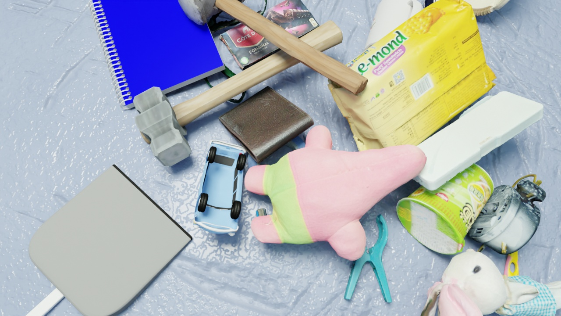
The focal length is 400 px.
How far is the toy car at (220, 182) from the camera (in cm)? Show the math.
Edge pixels: (228, 143), (215, 233)
True size across the line of sight ~ 12.3 cm
Size in the image = sqrt((228 - 215)**2 + (233 - 143)**2) = 91 px
Distance from the camera = focal length * true size / size in the image = 400 * 12.3 / 91 = 54.1 cm
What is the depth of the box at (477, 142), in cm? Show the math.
Edge pixels: (414, 178), (530, 99)
True size across the line of sight ~ 19.6 cm
Size in the image = sqrt((530 - 414)**2 + (178 - 99)**2) = 140 px
Distance from the camera = focal length * true size / size in the image = 400 * 19.6 / 140 = 56.0 cm
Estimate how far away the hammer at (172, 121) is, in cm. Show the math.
Edge pixels: (141, 136), (342, 35)
True size across the line of sight ~ 32.7 cm
Size in the image = sqrt((342 - 141)**2 + (136 - 35)**2) = 225 px
Distance from the camera = focal length * true size / size in the image = 400 * 32.7 / 225 = 58.1 cm
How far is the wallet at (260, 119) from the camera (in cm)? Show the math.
Edge pixels: (239, 142), (293, 104)
True size across the line of sight ~ 9.7 cm
Size in the image = sqrt((293 - 239)**2 + (142 - 104)**2) = 66 px
Distance from the camera = focal length * true size / size in the image = 400 * 9.7 / 66 = 58.8 cm
